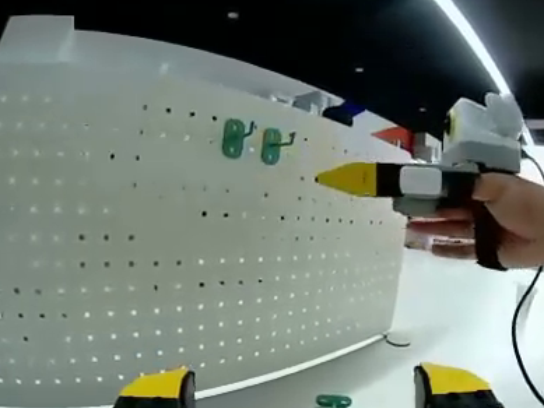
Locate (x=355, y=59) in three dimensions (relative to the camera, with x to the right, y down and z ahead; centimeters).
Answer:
(91.5, -169.0, 302.6)

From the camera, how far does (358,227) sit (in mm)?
450

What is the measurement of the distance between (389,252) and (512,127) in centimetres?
35.3

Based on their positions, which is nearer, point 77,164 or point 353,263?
point 77,164

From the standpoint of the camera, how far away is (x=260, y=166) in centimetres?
34.7

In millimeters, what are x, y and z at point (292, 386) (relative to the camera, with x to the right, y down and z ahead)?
(24, 251, 353)

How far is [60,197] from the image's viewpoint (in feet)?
0.745

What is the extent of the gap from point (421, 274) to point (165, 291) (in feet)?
3.732

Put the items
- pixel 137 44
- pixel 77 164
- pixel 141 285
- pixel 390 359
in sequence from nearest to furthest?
pixel 77 164
pixel 141 285
pixel 390 359
pixel 137 44

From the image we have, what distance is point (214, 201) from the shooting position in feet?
1.042

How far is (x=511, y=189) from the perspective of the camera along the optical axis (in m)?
0.176

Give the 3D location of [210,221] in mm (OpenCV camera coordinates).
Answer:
(-67, 18, 316)

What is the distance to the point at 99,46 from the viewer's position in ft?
7.158

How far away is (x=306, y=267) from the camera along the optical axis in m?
0.394

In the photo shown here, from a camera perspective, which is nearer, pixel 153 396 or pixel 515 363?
pixel 153 396

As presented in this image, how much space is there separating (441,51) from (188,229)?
343.8 centimetres

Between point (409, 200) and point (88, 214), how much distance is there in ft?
0.959

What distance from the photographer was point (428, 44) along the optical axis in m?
2.512

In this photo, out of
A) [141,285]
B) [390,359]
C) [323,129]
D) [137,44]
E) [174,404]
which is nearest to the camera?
[174,404]

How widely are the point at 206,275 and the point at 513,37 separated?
3.464 meters

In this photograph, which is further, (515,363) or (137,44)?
(137,44)

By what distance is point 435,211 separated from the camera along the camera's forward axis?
23.4 centimetres

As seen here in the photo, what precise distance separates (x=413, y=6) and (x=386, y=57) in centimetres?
88.5
